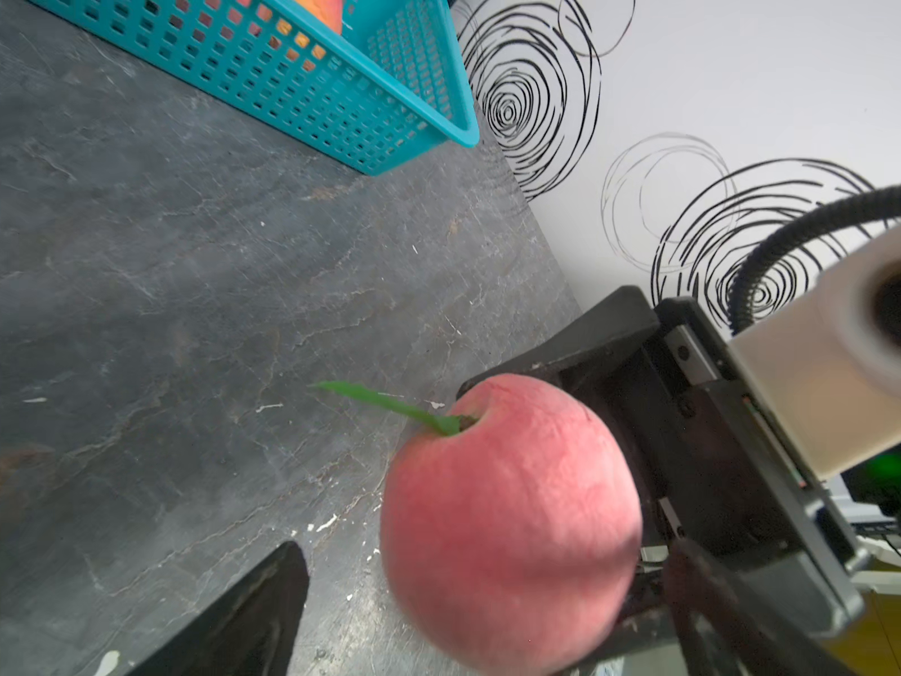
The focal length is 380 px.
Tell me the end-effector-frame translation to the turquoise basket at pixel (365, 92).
8.4 cm left; 11.5 cm up; 25.0 cm forward
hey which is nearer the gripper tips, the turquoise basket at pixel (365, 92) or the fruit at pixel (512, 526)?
The fruit
